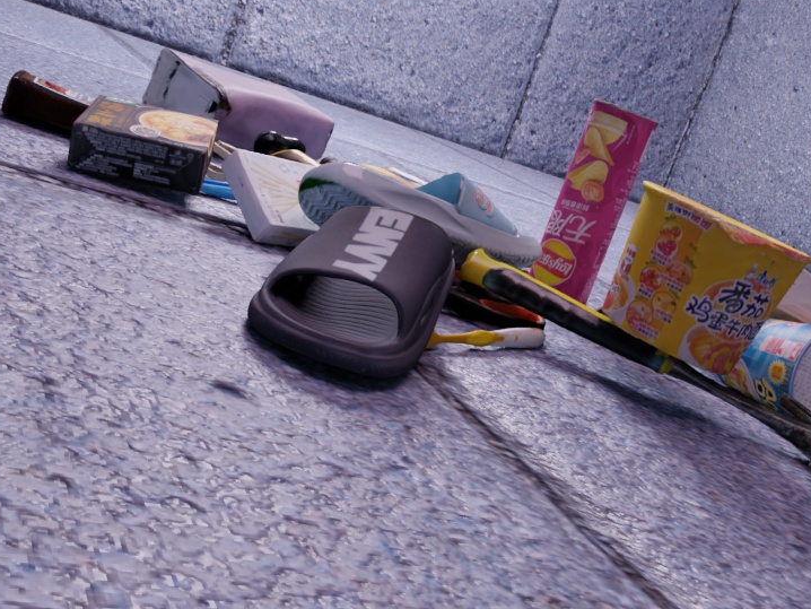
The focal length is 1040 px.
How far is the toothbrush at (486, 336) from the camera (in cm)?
77.0
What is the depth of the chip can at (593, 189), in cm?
106.3
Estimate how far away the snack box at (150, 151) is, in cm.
92.4
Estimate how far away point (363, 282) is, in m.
0.649
